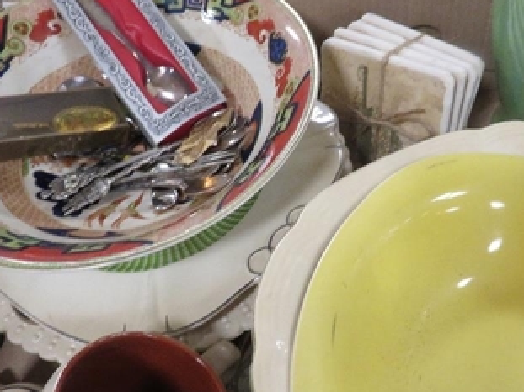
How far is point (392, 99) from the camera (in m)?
0.501
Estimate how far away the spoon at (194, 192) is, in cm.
46.8
